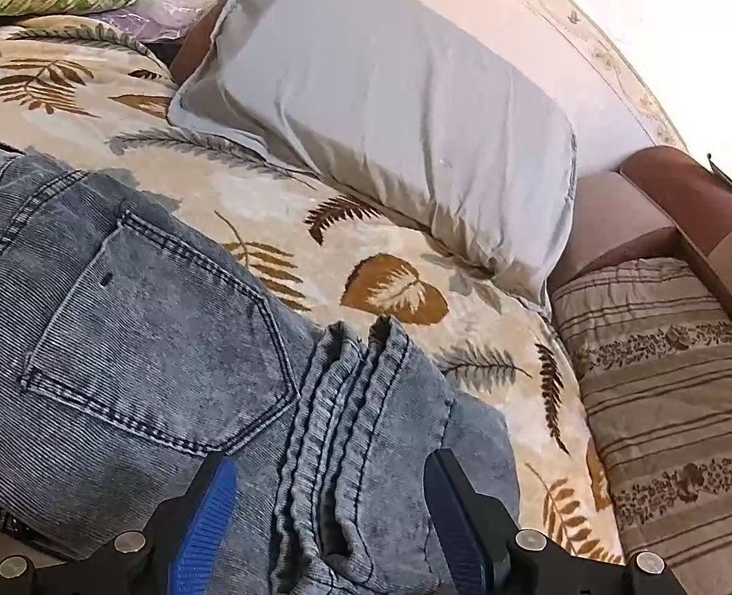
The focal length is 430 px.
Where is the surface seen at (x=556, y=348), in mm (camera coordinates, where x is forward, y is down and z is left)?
(692, 80, -331)

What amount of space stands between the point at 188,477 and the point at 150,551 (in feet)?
0.360

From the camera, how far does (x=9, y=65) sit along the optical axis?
0.329 metres

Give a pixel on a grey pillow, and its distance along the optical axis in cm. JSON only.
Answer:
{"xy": [392, 106], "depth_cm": 55.6}

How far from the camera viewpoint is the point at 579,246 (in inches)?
35.80

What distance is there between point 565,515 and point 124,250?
0.447 m

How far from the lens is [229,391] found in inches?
8.09

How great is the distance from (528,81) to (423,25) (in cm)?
23.9

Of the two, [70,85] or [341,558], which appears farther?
[70,85]

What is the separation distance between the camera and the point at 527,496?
1.155ft

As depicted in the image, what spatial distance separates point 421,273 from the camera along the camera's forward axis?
56.3 cm

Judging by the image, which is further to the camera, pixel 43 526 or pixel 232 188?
pixel 232 188

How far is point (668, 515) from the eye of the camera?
411 millimetres

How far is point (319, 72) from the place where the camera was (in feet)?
1.674

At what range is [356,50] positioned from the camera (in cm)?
53.4

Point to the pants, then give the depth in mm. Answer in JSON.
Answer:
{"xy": [68, 348], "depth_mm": 152}

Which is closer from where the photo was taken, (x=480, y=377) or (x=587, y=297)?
(x=480, y=377)

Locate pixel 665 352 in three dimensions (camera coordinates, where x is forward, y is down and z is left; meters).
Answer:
(0.622, 0.078, -0.531)

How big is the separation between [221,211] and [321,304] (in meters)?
0.132
